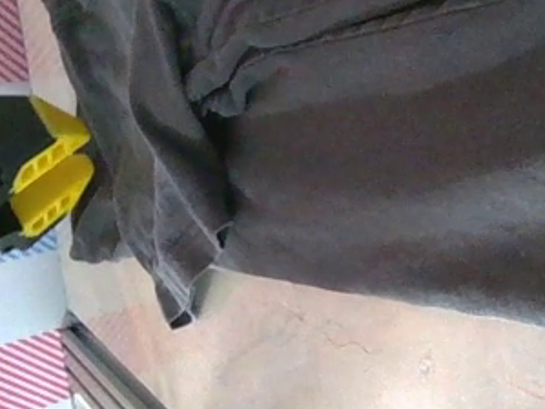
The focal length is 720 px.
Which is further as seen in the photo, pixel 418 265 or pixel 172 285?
pixel 172 285

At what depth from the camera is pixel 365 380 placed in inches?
12.63

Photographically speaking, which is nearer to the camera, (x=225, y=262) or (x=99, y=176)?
(x=225, y=262)

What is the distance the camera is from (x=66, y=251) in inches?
28.70

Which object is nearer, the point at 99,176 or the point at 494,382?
the point at 494,382

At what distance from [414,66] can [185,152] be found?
14.3cm

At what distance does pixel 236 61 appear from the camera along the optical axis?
33.3 cm

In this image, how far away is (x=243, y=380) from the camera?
43.1 centimetres

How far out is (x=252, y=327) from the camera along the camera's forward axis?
40.6 cm

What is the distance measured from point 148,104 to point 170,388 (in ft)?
0.858

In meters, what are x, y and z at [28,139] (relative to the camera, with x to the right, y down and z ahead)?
(-0.140, -0.037, 0.436)

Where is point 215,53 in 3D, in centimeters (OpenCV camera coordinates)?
(-2.5, -6.9, 33.7)

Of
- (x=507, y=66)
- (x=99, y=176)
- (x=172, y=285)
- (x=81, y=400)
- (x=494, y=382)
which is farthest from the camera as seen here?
(x=81, y=400)

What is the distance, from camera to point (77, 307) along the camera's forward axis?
0.724 metres

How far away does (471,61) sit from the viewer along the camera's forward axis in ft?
0.745

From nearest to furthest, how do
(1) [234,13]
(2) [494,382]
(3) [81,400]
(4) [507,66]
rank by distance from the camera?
(4) [507,66] → (2) [494,382] → (1) [234,13] → (3) [81,400]

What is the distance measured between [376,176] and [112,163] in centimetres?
25.8

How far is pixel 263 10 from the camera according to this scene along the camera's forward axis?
30.6 centimetres

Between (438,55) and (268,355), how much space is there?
214mm

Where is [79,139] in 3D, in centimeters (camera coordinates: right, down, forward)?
(-11.7, -3.9, 46.1)

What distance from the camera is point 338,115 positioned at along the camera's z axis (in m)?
0.293

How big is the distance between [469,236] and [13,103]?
0.305m

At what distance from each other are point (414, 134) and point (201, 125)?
136 millimetres
